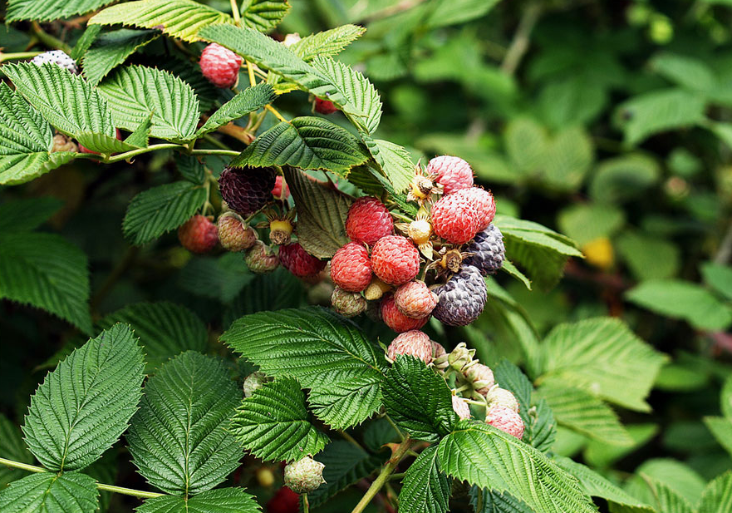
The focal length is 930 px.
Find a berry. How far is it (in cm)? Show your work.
Location: (247, 188)
Endpoints: (221, 191), (274, 183)
Apparent span = √((274 - 221)² + (191 - 183)²) = 54 px
True span ≈ 1.3 cm
Depth = focal length · true span / apparent span = 930 · 1.3 / 54 = 22.4 cm
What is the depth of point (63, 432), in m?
0.219
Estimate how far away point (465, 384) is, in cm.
23.3
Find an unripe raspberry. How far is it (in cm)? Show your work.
Location: (451, 173)
Endpoints: (429, 162), (472, 183)
Apparent span = √((472 - 429)² + (183 - 162)²) = 48 px
True span ≈ 1.2 cm
Depth = focal length · true span / apparent span = 930 · 1.2 / 48 = 23.2 cm
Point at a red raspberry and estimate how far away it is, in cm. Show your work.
Location: (455, 219)
Endpoints: (439, 199), (471, 238)
Apparent span = √((471 - 439)² + (238 - 199)²) = 50 px
True span ≈ 1.2 cm
Depth = focal length · true span / apparent span = 930 · 1.2 / 50 = 22.3 cm
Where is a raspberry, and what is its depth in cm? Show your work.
Location: (461, 298)
Endpoints: (444, 323), (478, 271)
Apparent span = √((478 - 444)² + (323 - 271)²) = 62 px
True span ≈ 1.5 cm
Depth = focal length · true span / apparent span = 930 · 1.5 / 62 = 22.5 cm
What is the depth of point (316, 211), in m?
0.231
